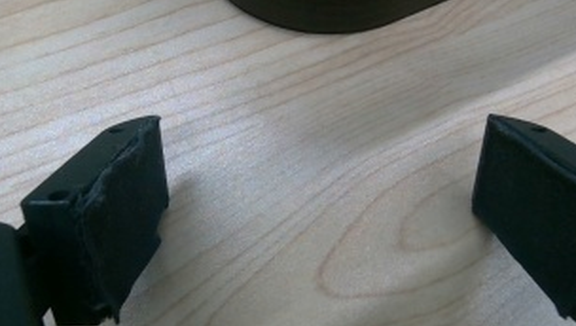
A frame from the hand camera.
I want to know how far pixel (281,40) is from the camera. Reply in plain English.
About 4.8 inches.
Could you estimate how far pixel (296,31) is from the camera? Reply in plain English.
Around 4.8 inches.
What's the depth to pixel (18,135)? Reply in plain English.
About 4.3 inches.
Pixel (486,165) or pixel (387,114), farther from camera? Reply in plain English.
It's pixel (387,114).
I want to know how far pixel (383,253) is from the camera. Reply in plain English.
3.8 inches.
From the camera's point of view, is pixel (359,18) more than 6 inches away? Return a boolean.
False
